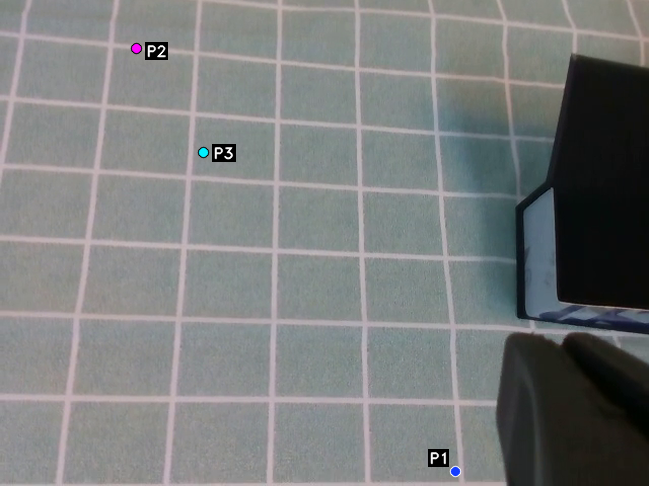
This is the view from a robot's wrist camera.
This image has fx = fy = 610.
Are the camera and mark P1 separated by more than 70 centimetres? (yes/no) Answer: no
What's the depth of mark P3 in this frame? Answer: Estimated at 34.9 centimetres.
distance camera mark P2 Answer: The depth is 36.5 centimetres.
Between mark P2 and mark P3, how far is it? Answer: My estimate is 7.9 centimetres.
